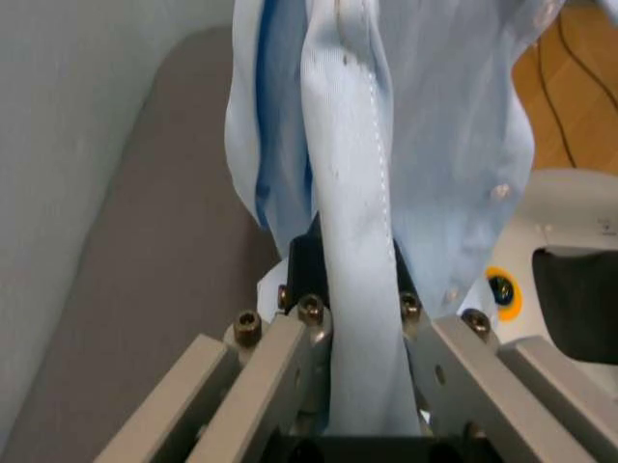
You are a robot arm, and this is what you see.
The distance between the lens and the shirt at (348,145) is 0.10 metres.
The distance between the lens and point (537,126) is 1.02 metres.
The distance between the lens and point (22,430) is 0.38 metres.
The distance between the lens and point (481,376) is 0.07 metres.
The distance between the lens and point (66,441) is 0.38 metres.
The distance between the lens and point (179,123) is 0.58 metres.
